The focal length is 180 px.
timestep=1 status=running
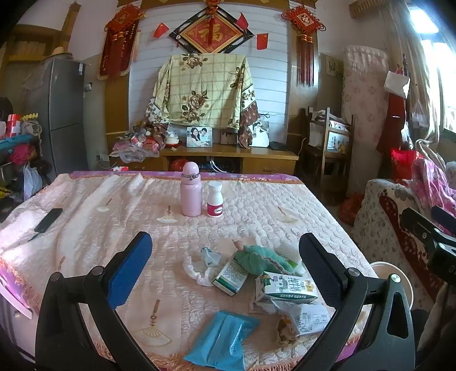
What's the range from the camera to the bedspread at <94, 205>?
1.7 feet
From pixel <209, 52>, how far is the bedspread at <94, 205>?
5.6 feet
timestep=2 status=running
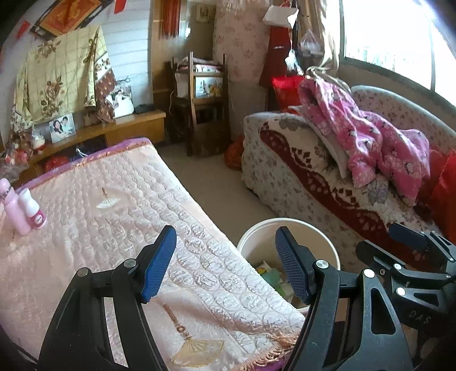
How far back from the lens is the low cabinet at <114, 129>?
3.7 feet
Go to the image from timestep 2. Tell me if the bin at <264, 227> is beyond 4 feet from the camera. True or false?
False
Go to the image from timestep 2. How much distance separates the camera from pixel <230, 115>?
5.0 feet
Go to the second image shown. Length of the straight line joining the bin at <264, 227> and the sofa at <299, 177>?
1.1 feet
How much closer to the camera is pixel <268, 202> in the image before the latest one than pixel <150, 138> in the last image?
2.4 feet
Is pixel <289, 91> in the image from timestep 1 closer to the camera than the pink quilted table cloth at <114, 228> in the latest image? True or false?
False
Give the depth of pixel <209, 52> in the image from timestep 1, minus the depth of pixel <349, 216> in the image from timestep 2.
2.9 feet
